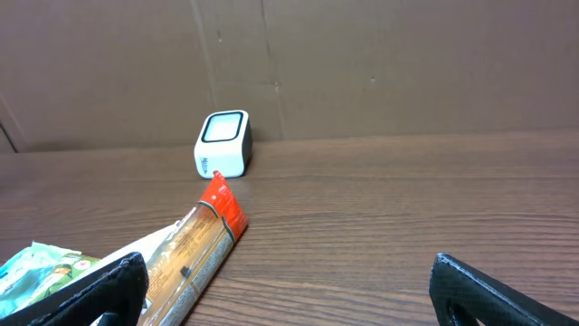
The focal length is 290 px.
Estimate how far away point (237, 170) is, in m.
0.529
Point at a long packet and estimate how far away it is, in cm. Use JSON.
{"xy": [190, 254], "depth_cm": 30.4}
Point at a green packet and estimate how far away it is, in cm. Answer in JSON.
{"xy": [75, 263], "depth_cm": 32.5}
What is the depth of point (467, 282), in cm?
7.5
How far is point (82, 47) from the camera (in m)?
0.679
